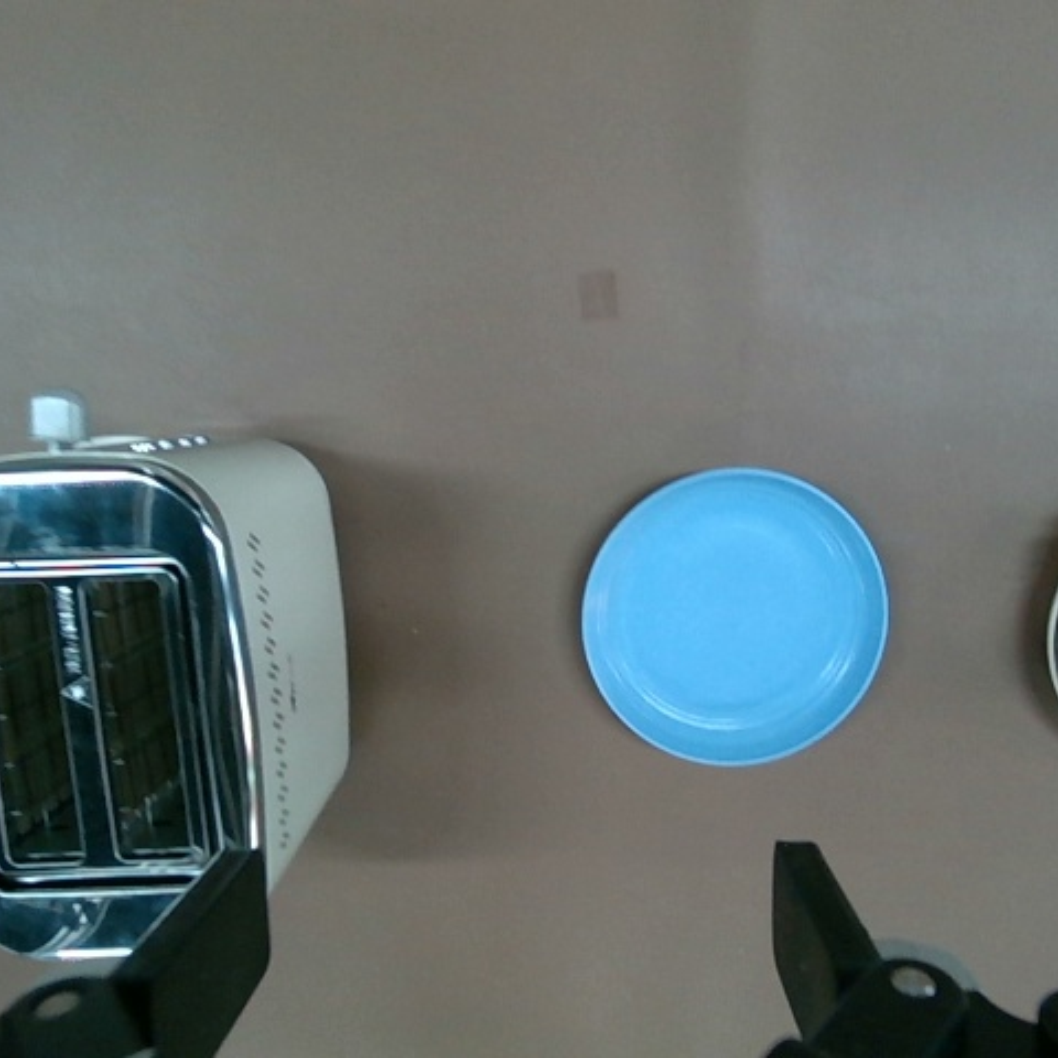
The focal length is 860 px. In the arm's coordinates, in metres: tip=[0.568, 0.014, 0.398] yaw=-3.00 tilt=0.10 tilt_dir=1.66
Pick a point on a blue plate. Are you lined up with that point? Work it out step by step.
Blue plate: at (737, 589)
Going straight down, the gripper lands at: (567, 519)
Error right in the picture ≈ 0.111 m
Error up in the picture ≈ -0.048 m
Picture right, in the arm's axes = (cos(yaw), sin(yaw)) = (cos(-3.00), sin(-3.00)) = (-0.990, -0.141)
Picture up, in the arm's axes = (-sin(yaw), cos(yaw)) = (0.141, -0.990)
Move = error right · picture right + error up · picture up = 0.111 · (-0.990, -0.141) + (-0.048) · (0.141, -0.990) = (-0.117, 0.032) m
New position = tip + move = (0.568, 0.014) + (-0.117, 0.032) = (0.451, 0.046) m
Distance to move = √((-0.117)² + 0.032²) = 0.121 m
Lined up (within 0.02 m)? 0.121 ≥ 0.02, so no
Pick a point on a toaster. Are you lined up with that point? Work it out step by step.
Toaster: at (128, 655)
Going straight down, the gripper lands at: (567, 519)
Error right in the picture ≈ -0.213 m
Error up in the picture ≈ -0.036 m
Picture right, in the arm's axes = (cos(yaw), sin(yaw)) = (cos(-3.00), sin(-3.00)) = (-0.990, -0.141)
Picture up, in the arm's axes = (-sin(yaw), cos(yaw)) = (0.141, -0.990)
Move = error right · picture right + error up · picture up = -0.213 · (-0.990, -0.141) + (-0.036) · (0.141, -0.990) = (0.206, 0.066) m
New position = tip + move = (0.568, 0.014) + (0.206, 0.066) = (0.774, 0.080) m
Distance to move = √(0.206² + 0.066²) = 0.216 m
Lined up (within 0.02 m)? 0.216 ≥ 0.02, so no
